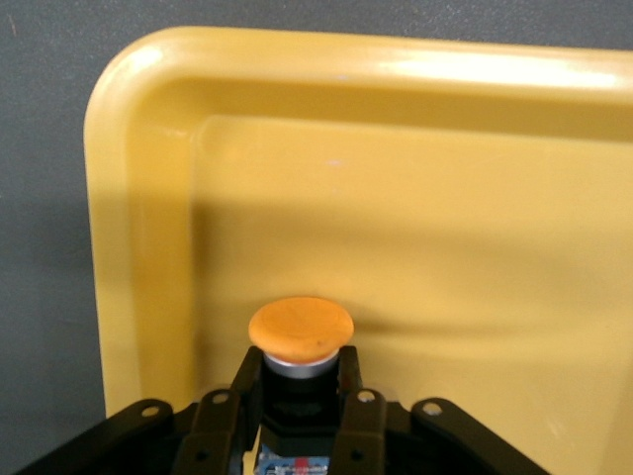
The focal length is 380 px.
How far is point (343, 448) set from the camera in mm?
88

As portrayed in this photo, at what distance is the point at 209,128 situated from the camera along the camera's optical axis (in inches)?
5.65

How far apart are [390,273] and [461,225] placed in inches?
1.35

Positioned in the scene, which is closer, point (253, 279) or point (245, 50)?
point (245, 50)

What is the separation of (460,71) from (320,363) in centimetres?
10.7

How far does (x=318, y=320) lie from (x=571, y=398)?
11.9 cm

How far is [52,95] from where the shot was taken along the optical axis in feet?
0.50

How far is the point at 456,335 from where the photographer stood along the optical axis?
0.534 feet

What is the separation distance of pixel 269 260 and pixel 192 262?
0.104ft

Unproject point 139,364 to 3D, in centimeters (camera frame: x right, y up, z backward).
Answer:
(-6.4, -4.5, -13.7)

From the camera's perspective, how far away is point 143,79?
114 mm

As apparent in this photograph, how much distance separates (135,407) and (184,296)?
0.05m

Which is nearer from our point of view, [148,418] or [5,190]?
[148,418]

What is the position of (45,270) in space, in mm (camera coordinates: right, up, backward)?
(-123, -14, -170)

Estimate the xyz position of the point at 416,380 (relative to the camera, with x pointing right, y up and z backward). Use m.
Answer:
(0.043, -0.063, -0.169)

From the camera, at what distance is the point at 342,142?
0.15 meters

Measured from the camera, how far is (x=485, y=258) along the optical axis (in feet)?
0.51

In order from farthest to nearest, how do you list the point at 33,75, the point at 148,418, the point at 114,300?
the point at 33,75
the point at 114,300
the point at 148,418

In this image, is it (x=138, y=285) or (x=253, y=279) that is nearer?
(x=138, y=285)

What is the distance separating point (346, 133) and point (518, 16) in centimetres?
7.3

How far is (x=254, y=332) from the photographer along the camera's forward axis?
142 millimetres

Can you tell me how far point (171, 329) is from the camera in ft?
0.50

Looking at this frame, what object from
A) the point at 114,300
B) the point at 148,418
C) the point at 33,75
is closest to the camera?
the point at 148,418
